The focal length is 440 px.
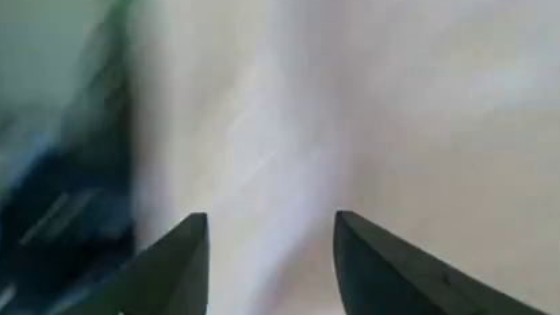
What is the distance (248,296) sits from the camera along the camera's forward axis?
0.297 metres

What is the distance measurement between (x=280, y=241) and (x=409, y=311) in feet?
0.716

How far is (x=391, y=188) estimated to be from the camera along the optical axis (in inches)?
10.09

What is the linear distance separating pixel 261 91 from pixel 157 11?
12.1cm

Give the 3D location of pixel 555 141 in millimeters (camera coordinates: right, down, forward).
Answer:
(131, -8, 223)

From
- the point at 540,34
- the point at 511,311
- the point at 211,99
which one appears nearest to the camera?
the point at 511,311

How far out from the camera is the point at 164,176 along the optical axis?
1.090ft

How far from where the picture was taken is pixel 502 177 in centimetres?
23.3

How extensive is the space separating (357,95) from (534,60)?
8.8cm

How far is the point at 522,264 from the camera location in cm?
22.8

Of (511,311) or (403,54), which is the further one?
(403,54)

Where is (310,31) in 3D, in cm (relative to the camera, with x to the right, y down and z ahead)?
(1.8, -8.0, 28.2)

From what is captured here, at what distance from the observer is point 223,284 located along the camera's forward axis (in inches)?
12.03

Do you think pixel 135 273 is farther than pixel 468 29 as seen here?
No

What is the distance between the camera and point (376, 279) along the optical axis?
0.266 ft

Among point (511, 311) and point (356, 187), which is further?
point (356, 187)

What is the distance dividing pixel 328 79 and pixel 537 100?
10.9 cm

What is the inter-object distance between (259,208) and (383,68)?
0.118m

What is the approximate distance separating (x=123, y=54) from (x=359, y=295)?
324 millimetres

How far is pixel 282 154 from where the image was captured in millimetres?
287

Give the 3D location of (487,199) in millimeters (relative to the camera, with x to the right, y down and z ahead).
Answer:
(105, 21, 236)

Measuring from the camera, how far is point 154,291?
63 millimetres

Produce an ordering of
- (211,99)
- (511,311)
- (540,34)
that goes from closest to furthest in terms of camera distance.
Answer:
(511,311), (540,34), (211,99)
